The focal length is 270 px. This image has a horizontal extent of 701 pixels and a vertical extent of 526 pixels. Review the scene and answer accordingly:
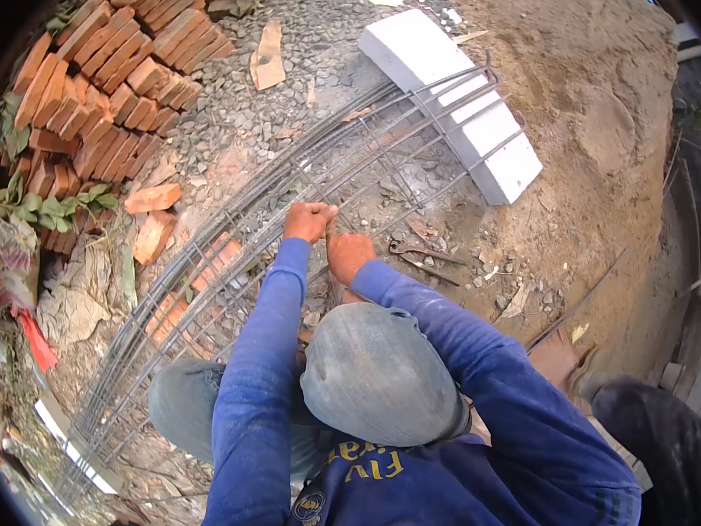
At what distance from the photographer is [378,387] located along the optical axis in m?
0.19

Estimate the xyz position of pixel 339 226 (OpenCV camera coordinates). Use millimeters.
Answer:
(-26, -88, 645)

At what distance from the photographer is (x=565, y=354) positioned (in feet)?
2.15

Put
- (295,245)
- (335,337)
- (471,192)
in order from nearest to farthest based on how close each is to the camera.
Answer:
(335,337) → (295,245) → (471,192)

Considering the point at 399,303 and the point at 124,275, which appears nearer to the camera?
the point at 399,303

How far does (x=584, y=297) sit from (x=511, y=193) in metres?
0.52

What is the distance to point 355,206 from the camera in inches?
25.53

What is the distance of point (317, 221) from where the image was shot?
1.526 ft

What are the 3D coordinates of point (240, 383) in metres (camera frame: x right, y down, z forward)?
(-0.132, 0.141, 0.277)

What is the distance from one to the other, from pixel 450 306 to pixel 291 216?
0.31m

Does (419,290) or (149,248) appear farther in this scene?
(149,248)

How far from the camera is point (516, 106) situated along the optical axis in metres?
0.61

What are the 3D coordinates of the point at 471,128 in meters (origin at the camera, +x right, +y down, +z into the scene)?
(0.288, -0.331, 0.547)

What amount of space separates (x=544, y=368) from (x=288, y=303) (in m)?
0.84

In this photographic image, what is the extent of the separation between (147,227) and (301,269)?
498mm

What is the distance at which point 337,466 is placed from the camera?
0.26 m

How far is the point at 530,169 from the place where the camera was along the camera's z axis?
58.6 cm

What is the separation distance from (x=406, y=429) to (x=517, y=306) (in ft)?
2.25

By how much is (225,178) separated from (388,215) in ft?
1.42

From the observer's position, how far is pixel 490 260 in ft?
2.34

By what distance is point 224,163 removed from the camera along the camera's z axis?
616 mm

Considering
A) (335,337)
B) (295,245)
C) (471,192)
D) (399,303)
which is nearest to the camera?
(335,337)
